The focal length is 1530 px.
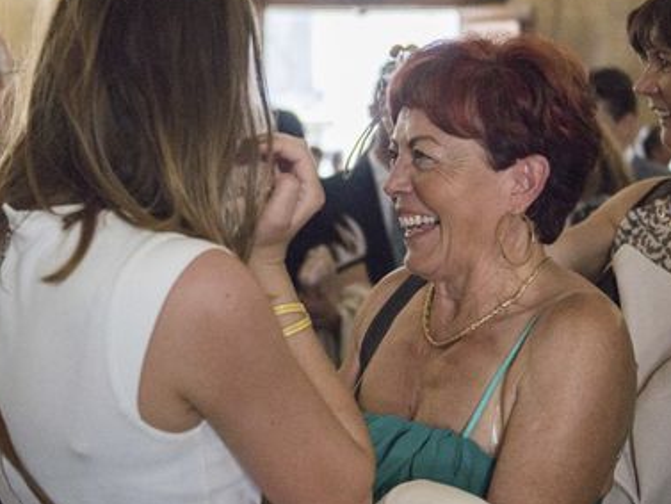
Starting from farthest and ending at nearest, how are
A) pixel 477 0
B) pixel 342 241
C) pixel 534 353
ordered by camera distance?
pixel 477 0
pixel 342 241
pixel 534 353

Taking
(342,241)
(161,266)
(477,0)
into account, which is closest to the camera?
(161,266)

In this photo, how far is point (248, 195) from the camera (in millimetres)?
1963

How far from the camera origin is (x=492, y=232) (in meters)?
2.40

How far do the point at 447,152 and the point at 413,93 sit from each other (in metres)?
0.11

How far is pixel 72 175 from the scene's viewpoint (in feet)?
6.13

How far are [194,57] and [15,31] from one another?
913 centimetres

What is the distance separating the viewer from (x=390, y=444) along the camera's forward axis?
7.43 ft

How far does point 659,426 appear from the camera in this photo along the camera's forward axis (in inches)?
99.1

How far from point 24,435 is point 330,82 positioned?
12654 millimetres

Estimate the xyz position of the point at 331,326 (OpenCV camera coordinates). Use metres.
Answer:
(-0.01, 0.26, 5.32)

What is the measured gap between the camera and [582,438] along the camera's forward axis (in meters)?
2.10

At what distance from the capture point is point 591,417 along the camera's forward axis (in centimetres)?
211

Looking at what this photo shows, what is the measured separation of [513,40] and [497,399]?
54cm

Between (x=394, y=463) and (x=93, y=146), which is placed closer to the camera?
(x=93, y=146)

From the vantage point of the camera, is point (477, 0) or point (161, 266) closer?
point (161, 266)

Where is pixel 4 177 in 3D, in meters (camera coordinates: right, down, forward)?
(-0.42, -0.10, 1.93)

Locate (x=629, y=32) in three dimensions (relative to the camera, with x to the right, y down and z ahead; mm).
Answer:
(585, -437, 3077)

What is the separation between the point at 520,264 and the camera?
2.41 m

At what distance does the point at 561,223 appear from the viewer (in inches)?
97.2

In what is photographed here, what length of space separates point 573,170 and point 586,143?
0.05 meters

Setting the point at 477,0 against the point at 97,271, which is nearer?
the point at 97,271

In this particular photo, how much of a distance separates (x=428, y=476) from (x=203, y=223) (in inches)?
23.2
